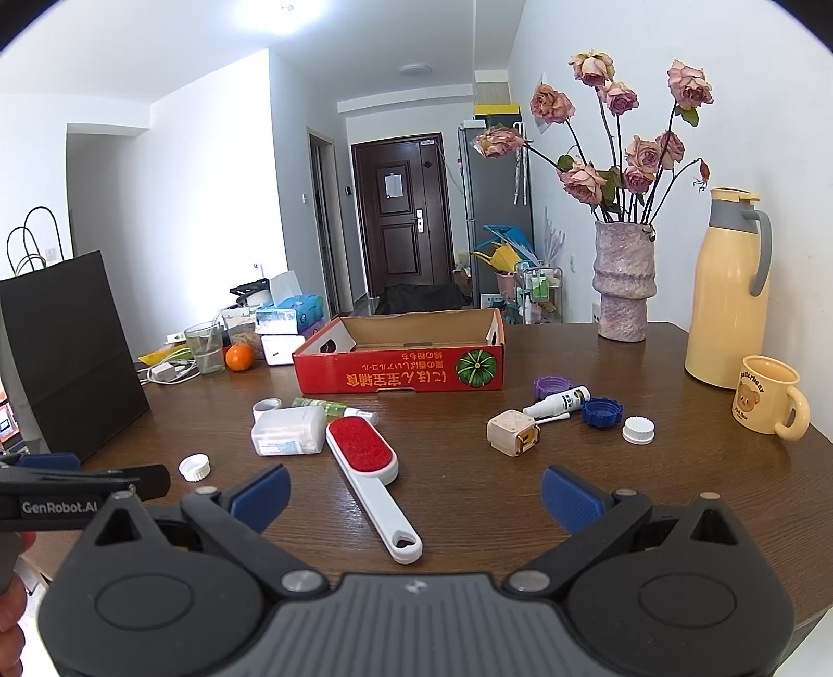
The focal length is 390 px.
Planning a pinch grasp: is the beige cube plug at pixel <513, 431> narrower than the 0.027 metres finger gap? True or false?
Answer:
false
Which one is more distant from the lens: the white cap at pixel <638, 431> or the red cardboard box at pixel <449, 349>?
Answer:
When the white cap at pixel <638, 431> and the red cardboard box at pixel <449, 349> are compared by camera distance, the farther is the red cardboard box.
